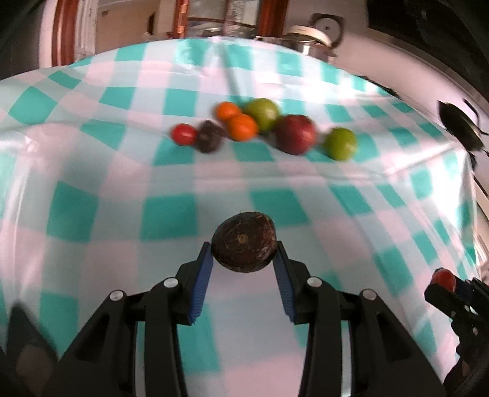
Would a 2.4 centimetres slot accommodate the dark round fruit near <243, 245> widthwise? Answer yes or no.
No

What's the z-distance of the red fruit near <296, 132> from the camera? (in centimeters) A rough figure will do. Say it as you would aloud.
Twenty-six centimetres

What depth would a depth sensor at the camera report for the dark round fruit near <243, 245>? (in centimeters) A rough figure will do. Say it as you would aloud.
Eleven centimetres

